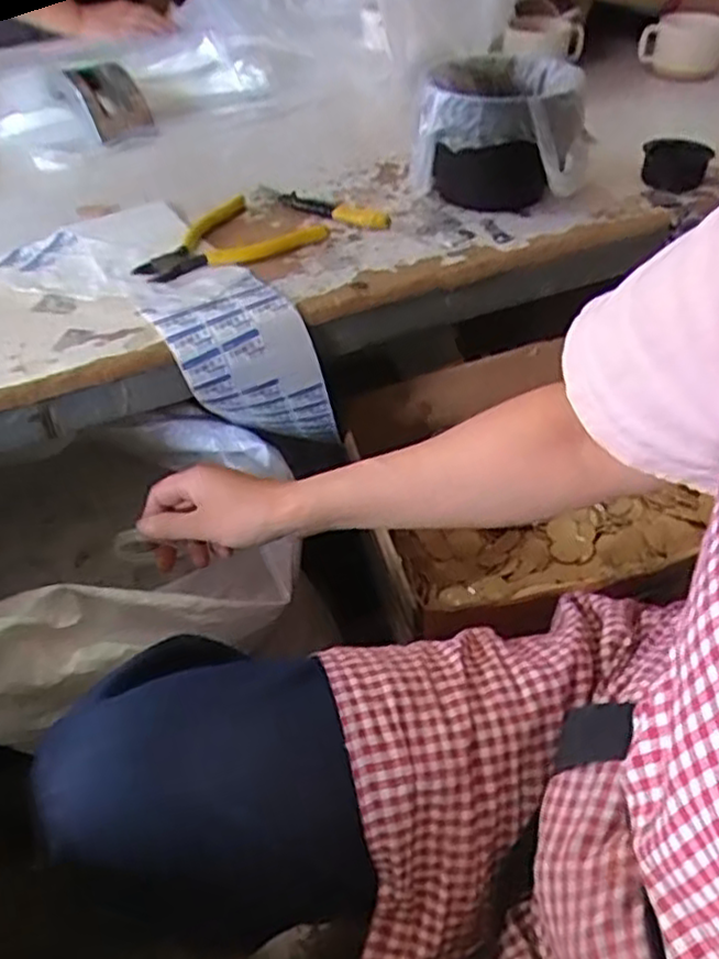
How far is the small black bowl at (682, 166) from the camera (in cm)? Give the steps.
Edges: (643, 155), (714, 155)
Real span parallel to the image plane ≈ 7.3 cm
Span in pixels = 714 - 643 = 71 px
Focal length ≈ 750 px
Depth = focal length * real span / span in pixels = 750 * 7.3 / 71 = 77.1 cm
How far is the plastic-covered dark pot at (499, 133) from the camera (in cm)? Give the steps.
Edges: (414, 142), (587, 142)
Real span parallel to the image plane ≈ 16.9 cm
Span in pixels = 587 - 414 = 173 px
Depth = focal length * real span / span in pixels = 750 * 16.9 / 173 = 73.3 cm
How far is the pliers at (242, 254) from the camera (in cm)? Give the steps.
Edges: (134, 275), (317, 224)
Real span parallel to the image plane ≈ 17.6 cm
Span in pixels = sqrt((317 - 134)^2 + (275 - 224)^2) = 190 px
Depth = focal length * real span / span in pixels = 750 * 17.6 / 190 = 69.5 cm
